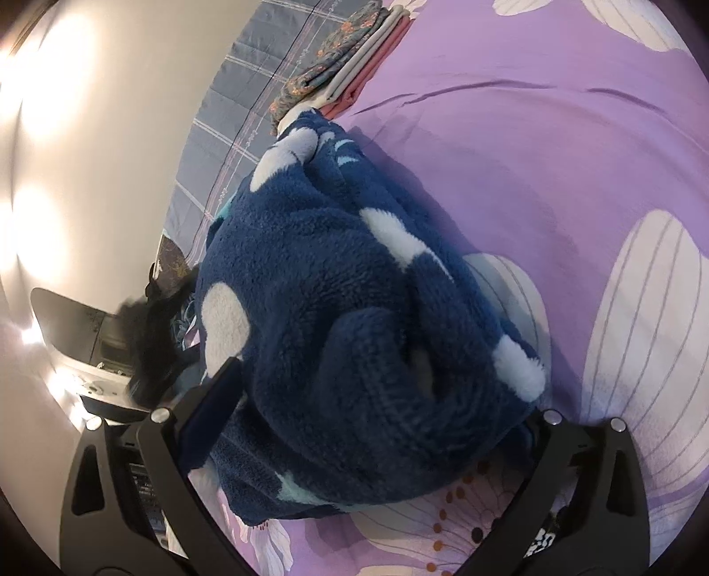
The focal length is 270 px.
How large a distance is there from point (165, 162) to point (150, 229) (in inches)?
16.27

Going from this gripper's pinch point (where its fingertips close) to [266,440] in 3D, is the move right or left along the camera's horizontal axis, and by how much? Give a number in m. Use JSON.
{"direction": "left", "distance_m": 0.035}

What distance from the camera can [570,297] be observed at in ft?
0.223

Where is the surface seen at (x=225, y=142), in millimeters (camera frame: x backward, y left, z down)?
(-876, 509, -545)

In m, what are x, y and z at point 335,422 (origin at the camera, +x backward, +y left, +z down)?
(-0.072, 0.006, 0.041)

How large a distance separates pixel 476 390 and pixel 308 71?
0.359 m

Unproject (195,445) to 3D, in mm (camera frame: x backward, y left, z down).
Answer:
(-62, 49, 51)

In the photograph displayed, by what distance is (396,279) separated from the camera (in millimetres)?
81

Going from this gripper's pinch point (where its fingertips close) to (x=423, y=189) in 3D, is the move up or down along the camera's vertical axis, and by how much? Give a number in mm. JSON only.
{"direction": "up", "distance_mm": 82}

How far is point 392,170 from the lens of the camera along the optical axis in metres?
0.149

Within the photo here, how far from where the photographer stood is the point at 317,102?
266 millimetres

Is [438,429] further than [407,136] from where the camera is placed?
No

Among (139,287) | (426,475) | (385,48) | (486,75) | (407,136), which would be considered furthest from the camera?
(139,287)

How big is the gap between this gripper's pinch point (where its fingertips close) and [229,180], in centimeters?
102.2

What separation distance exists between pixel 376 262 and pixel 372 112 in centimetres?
17.7

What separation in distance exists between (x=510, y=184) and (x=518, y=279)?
0.037 meters

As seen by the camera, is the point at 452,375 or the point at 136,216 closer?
the point at 452,375

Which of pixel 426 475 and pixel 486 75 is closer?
pixel 426 475

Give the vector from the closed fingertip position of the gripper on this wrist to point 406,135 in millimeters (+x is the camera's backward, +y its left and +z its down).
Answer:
(-14, -29, -123)

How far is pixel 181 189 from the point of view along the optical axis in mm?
1010

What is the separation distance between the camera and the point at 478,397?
0.209 feet

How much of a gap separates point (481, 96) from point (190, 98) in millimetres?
1325

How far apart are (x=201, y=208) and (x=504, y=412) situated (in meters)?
1.219

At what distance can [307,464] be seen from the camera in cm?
7.7

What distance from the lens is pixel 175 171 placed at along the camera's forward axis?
1043 mm

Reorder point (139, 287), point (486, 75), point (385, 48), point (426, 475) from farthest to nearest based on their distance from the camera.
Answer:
point (139, 287)
point (385, 48)
point (486, 75)
point (426, 475)

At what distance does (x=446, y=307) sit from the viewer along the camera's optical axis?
73mm
